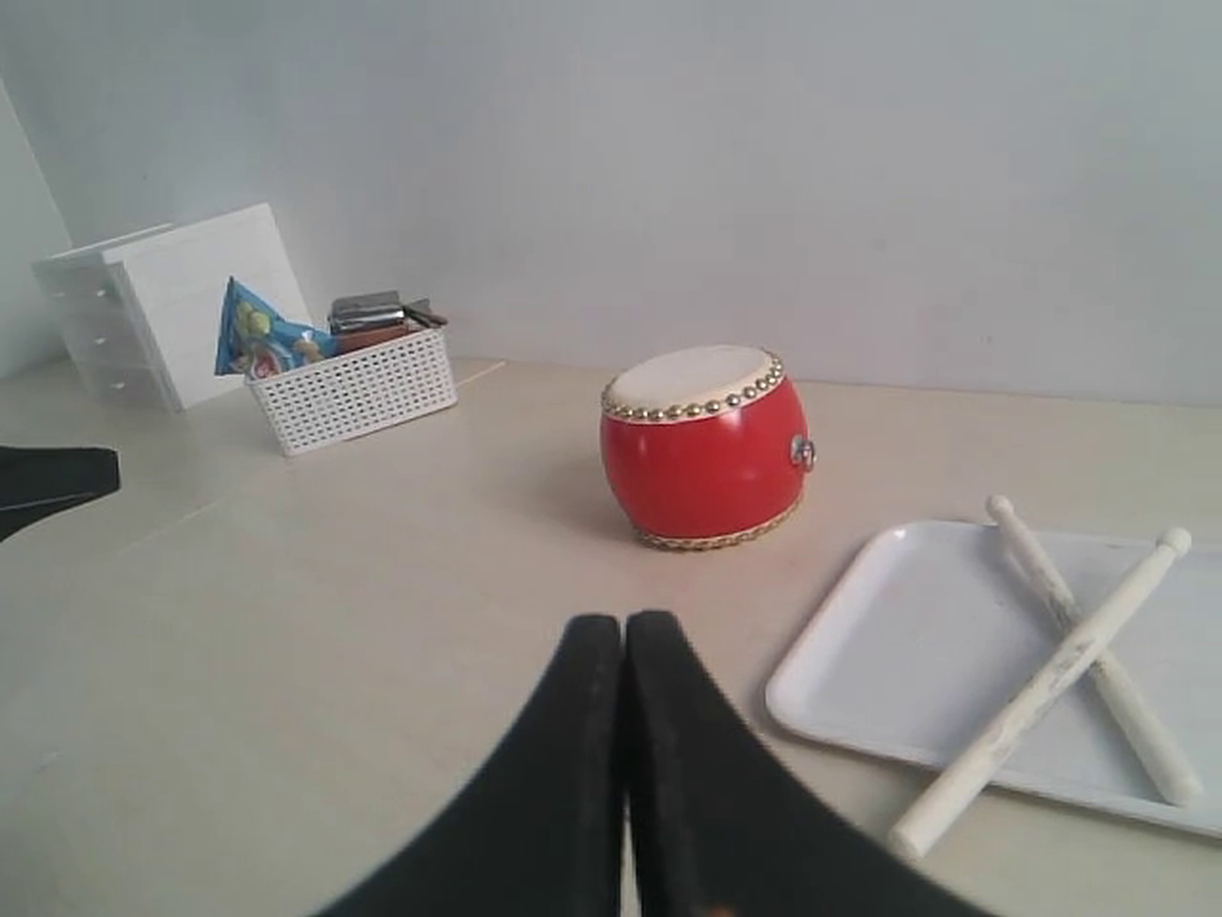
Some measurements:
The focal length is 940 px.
1. Distance of the tray @ 900,650 from the lens?
(A) 28.7 centimeters
(B) 47.5 centimeters
(C) 78.6 centimeters
(B)
2. check: width of the drum @ 703,449 < 32 centimeters?
(A) Yes
(B) No
(A)
3. Where along the depth axis is the drum @ 703,449, counting from the camera?
(A) 95.5 centimeters
(B) 21.0 centimeters
(C) 34.7 centimeters
(D) 57.6 centimeters
(D)
4. From where this photo was taken, how far away is the white box @ 182,298?
(A) 65.5 centimeters
(B) 132.1 centimeters
(B)
